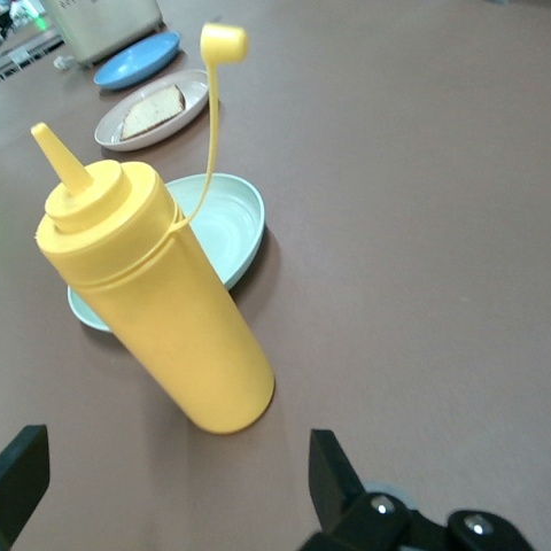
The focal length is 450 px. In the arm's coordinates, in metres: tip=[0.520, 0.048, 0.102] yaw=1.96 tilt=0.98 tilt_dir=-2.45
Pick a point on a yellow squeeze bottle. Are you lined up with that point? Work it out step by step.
Yellow squeeze bottle: pixel (114, 232)
Where the gripper would land, going straight down: (273, 522)
Offset right in the image ≈ -0.006 m
Offset up in the image ≈ 0.063 m
Image right, in the arm's axes = (cos(yaw), sin(yaw)) = (cos(1.96), sin(1.96)) = (-0.379, 0.925)
Image up, in the arm's axes = (-sin(yaw), cos(yaw)) = (-0.925, -0.379)
Move = offset right × image right + offset up × image up = -0.006 × (-0.379, 0.925) + 0.063 × (-0.925, -0.379) = (-0.056, -0.029) m
Target = tip + move = (0.520, 0.048) + (-0.056, -0.029) = (0.464, 0.019) m
Length of the move = √((-0.056)² + (-0.029)²) = 0.063 m
Lined up (within 0.02 m)? 0.063 ≥ 0.02, so no
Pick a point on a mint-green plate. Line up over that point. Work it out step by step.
Mint-green plate: pixel (229, 220)
Where the gripper would land, going straight down: (273, 522)
Offset right in the image ≈ -0.012 m
Offset up in the image ≈ 0.259 m
Image right, in the arm's axes = (cos(yaw), sin(yaw)) = (cos(1.96), sin(1.96)) = (-0.379, 0.925)
Image up, in the arm's axes = (-sin(yaw), cos(yaw)) = (-0.925, -0.379)
Move = offset right × image right + offset up × image up = -0.012 × (-0.379, 0.925) + 0.259 × (-0.925, -0.379) = (-0.235, -0.109) m
Target = tip + move = (0.520, 0.048) + (-0.235, -0.109) = (0.285, -0.061) m
Length of the move = √((-0.235)² + (-0.109)²) = 0.259 m
Lined up to begin with (within 0.02 m)? 0.259 ≥ 0.02, so no
